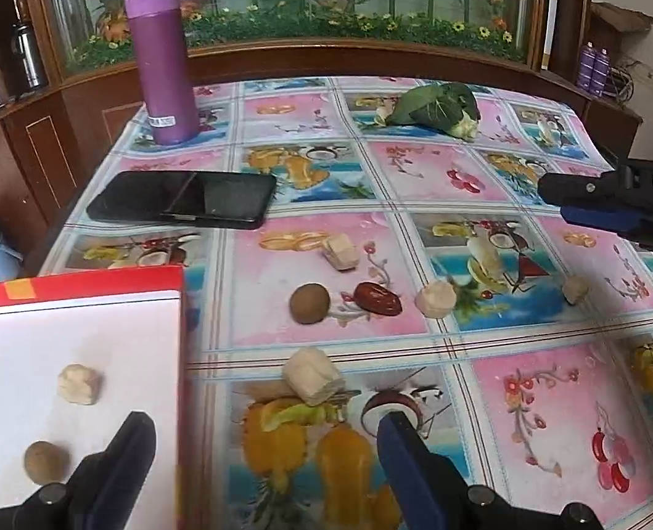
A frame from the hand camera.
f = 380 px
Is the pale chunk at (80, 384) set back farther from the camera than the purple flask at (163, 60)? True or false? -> false
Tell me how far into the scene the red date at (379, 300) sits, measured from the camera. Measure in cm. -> Estimated at 23.6 centimetres.
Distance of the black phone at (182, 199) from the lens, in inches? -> The camera is 12.2 inches from the black phone at (182, 199).
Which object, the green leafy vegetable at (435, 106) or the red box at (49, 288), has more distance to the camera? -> The green leafy vegetable is more distant.
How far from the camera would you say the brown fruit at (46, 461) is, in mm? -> Depth: 123 millimetres.
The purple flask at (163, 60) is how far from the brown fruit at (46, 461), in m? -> About 0.415 metres, straight-line.
